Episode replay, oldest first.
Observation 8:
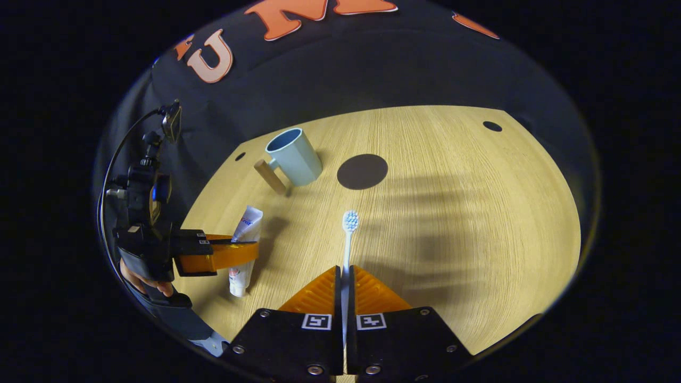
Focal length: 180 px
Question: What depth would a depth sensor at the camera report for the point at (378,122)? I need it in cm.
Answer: 40.5

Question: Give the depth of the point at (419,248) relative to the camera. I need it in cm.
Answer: 18.0

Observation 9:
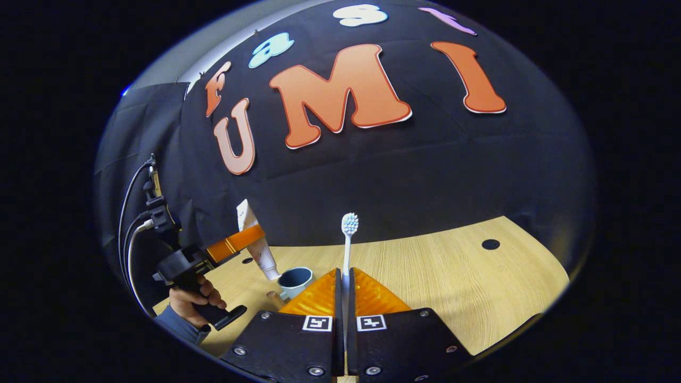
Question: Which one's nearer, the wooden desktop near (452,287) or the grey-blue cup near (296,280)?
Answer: wooden desktop

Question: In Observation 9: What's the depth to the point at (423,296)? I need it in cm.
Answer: 24.5

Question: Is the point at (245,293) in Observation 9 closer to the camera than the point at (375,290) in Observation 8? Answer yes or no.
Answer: No.

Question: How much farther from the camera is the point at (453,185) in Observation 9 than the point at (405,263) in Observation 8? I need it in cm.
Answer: 21.5

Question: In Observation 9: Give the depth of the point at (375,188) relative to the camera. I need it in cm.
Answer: 45.7

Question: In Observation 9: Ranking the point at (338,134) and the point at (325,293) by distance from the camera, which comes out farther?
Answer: point at (338,134)

